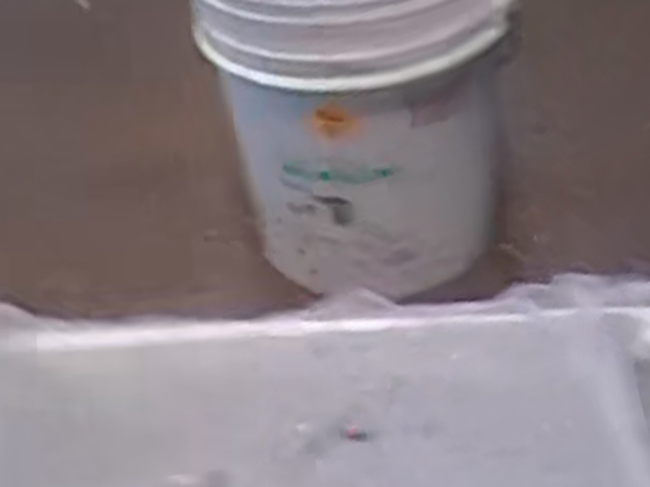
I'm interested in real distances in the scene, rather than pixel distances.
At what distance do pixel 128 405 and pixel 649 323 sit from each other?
435 mm

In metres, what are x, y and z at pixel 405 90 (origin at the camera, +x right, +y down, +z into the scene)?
(0.073, -0.140, 1.041)

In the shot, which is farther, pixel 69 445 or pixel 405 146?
pixel 405 146

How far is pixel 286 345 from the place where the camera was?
3.217 ft

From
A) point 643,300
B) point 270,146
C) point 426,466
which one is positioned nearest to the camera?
point 426,466

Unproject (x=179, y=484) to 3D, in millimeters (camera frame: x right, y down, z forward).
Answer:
(-111, 184, 878)

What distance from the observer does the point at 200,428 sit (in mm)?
913

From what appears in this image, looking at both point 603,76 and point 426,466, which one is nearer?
point 426,466

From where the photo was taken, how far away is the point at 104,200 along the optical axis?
4.125 ft

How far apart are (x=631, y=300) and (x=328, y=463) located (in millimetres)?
297

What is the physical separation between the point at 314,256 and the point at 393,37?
0.285 meters

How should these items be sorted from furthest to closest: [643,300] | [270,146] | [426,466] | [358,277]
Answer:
[358,277]
[270,146]
[643,300]
[426,466]

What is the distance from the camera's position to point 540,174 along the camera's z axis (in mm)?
1282

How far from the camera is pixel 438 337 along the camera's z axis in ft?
3.157

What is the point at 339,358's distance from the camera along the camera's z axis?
959 mm

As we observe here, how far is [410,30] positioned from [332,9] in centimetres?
7.5

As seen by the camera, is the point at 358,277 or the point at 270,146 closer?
the point at 270,146

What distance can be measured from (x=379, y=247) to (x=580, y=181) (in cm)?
28.1

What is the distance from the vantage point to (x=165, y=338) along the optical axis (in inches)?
39.62

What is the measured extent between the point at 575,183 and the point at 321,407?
53.8cm

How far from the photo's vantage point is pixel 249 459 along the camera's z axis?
34.95 inches

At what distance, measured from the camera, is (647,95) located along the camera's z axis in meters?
1.341

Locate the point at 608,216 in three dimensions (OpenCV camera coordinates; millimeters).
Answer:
(339, -33, 1361)
